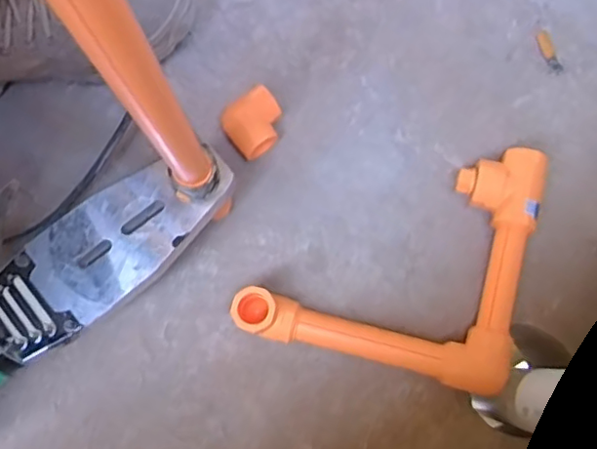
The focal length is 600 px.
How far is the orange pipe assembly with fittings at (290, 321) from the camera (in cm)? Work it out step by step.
Opposite edges: (232, 297), (516, 297)
Physical size ≈ 23.4 cm
Size in the image = 516 − 232 = 284 px
Depth = focal length × physical size ÷ size in the image = 600 × 23.4 ÷ 284 = 49.4 cm
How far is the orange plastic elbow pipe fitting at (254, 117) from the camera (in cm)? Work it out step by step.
Opposite edges: (229, 139), (278, 104)
Physical size ≈ 5.4 cm
Size in the image = √((278 − 229)² + (139 − 104)²) = 60 px
Depth = focal length × physical size ÷ size in the image = 600 × 5.4 ÷ 60 = 54.0 cm
